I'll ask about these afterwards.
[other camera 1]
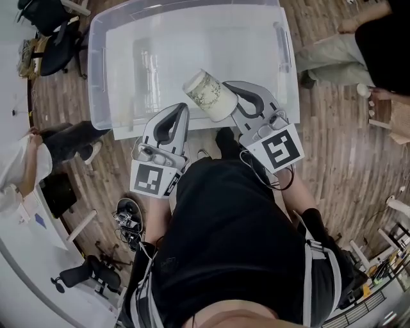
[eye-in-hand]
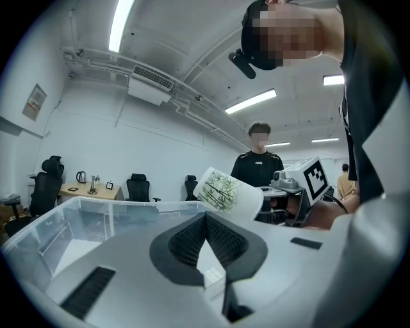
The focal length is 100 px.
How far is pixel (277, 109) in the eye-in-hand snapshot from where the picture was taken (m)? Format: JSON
{"answer_m": 2.71}
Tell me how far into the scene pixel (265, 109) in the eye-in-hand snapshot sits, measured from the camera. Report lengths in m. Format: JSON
{"answer_m": 2.89}
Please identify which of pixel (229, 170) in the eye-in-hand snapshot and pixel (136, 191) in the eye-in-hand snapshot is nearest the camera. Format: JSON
{"answer": "pixel (136, 191) in the eye-in-hand snapshot"}
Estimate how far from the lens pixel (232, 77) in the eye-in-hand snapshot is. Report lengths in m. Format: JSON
{"answer_m": 1.93}
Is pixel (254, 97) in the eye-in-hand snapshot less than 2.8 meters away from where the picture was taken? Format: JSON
{"answer": true}
